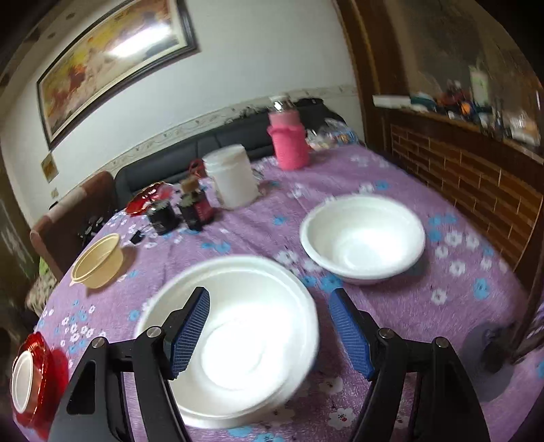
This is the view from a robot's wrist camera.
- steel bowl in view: NO
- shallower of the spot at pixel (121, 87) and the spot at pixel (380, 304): spot at pixel (380, 304)
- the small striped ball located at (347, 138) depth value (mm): not visible
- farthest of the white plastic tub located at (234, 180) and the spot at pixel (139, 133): spot at pixel (139, 133)
